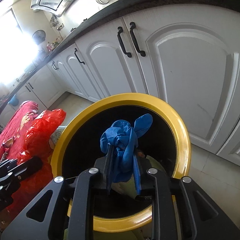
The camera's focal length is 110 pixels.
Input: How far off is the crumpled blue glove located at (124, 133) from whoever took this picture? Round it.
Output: Roughly 5 inches.
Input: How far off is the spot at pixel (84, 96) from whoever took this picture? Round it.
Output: Roughly 47 inches.
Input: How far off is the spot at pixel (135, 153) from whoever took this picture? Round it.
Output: Roughly 4 inches.
